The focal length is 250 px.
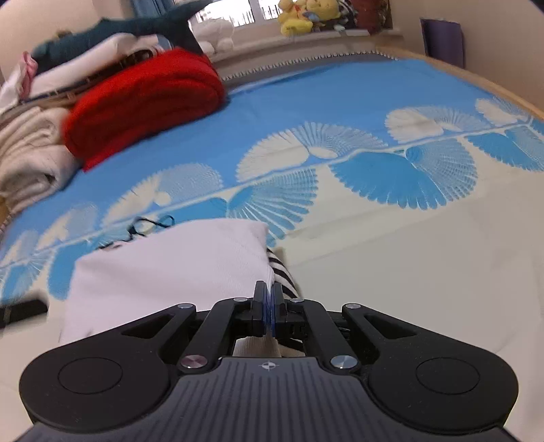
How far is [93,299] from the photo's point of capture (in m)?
0.184

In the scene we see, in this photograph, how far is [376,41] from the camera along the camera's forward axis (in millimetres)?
987

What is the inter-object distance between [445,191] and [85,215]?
0.719 meters

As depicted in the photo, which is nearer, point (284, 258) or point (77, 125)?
point (284, 258)

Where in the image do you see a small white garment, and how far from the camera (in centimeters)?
(177, 265), 18.3 centimeters

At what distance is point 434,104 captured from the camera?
0.472m

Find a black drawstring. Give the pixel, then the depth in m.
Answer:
(149, 223), 0.400 m

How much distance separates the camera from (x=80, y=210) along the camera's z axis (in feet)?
1.735

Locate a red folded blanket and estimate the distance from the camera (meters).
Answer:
[142,101], 0.638 meters

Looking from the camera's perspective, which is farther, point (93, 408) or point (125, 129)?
point (125, 129)

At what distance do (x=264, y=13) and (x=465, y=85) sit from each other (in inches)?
66.72

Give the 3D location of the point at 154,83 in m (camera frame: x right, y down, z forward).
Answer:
(-0.343, -0.441, 0.605)

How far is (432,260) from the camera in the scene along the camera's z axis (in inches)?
8.93

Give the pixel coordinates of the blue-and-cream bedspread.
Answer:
(340, 112)

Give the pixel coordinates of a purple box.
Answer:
[442,40]

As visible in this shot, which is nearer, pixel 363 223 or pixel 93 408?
pixel 93 408

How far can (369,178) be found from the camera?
340mm

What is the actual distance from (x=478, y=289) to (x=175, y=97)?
0.834 meters

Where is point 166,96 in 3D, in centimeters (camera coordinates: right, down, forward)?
(-31.9, -41.3, 65.2)

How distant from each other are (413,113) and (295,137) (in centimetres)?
27.8

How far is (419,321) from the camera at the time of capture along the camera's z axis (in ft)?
0.625

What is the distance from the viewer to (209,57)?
39.29 inches
